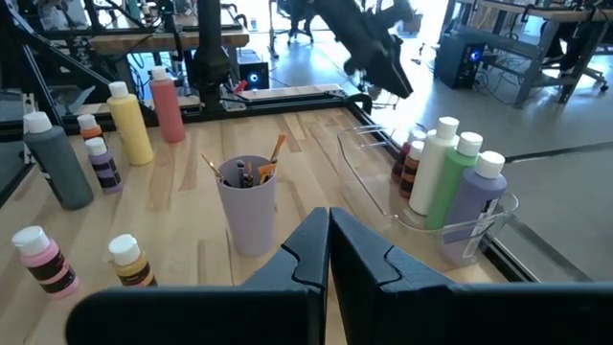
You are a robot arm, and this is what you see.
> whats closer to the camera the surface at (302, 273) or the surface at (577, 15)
the surface at (302, 273)
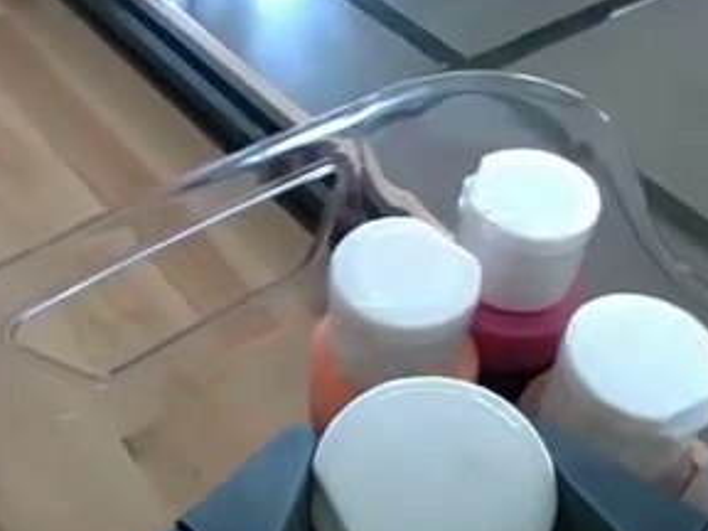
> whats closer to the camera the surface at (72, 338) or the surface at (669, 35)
the surface at (72, 338)
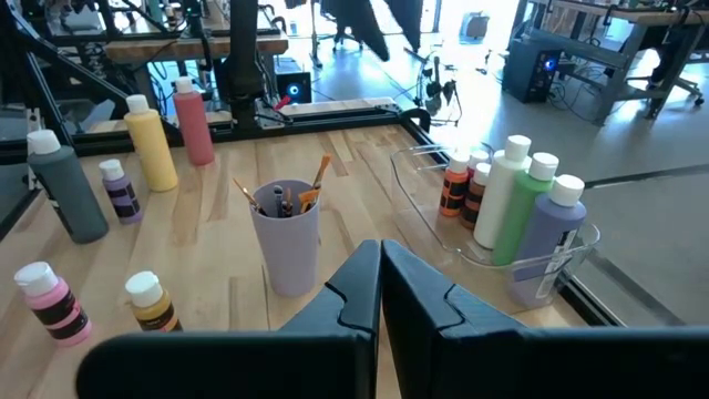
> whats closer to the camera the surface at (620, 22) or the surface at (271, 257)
the surface at (271, 257)
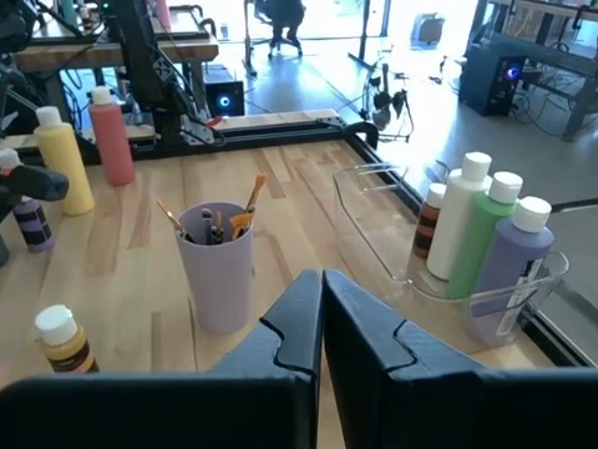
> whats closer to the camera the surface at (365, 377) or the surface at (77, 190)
the surface at (365, 377)
